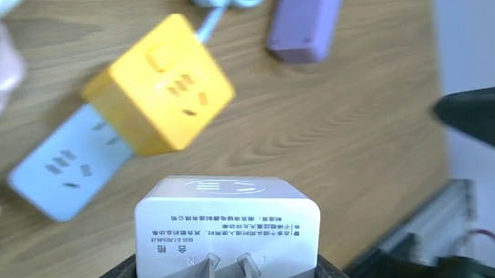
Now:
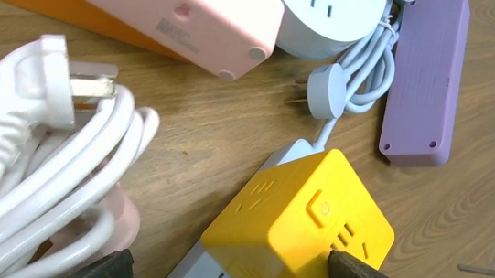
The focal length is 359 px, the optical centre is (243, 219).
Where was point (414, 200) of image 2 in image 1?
[303, 97]
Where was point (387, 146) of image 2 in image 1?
[274, 42]
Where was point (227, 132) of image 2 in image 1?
[116, 10]
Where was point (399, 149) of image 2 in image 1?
[282, 44]
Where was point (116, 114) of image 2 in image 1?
out of view
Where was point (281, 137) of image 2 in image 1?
hidden
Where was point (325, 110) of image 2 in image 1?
out of view
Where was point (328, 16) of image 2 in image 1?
out of view
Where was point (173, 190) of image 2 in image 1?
[64, 56]
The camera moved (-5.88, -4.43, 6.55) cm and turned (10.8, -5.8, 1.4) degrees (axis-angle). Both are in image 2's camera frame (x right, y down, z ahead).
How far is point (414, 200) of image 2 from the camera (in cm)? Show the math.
In image 1: (303, 97)
Lens distortion: small
Without the rotation = (303, 97) rotated by (-10.8, 5.8, -1.4) degrees = (335, 165)
Parallax in x = 335 − 414 = -79 px
Pixels from centre = 335 − 243 = 92 px
Depth = (focal length × move right − pixels from centre × move ahead) / parallax = (359 × (-5.88) − 92 × 6.55) / (-79) = (-2110.92 − 602.6) / (-79) = -2713.52 / (-79) = 34.3 cm
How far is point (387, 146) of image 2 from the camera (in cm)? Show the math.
In image 1: (274, 42)
Lens distortion: small
Without the rotation = (274, 42) rotated by (-10.8, 5.8, -1.4) degrees = (304, 117)
Parallax in x = 304 − 387 = -83 px
Pixels from centre = 304 − 243 = 61 px
Depth = (focal length × move right − pixels from centre × move ahead) / parallax = (359 × (-5.88) − 61 × 6.55) / (-83) = (-2110.92 − 399.55) / (-83) = -2510.47 / (-83) = 30.2 cm
